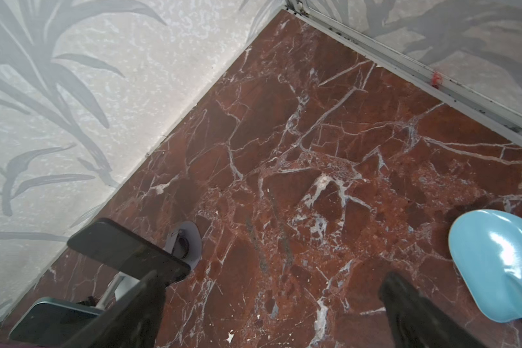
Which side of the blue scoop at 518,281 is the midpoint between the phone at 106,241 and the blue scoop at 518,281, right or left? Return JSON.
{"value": "left"}

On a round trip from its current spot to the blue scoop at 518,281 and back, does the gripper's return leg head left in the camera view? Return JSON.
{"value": "yes"}

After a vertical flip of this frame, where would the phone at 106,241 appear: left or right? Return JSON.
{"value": "left"}

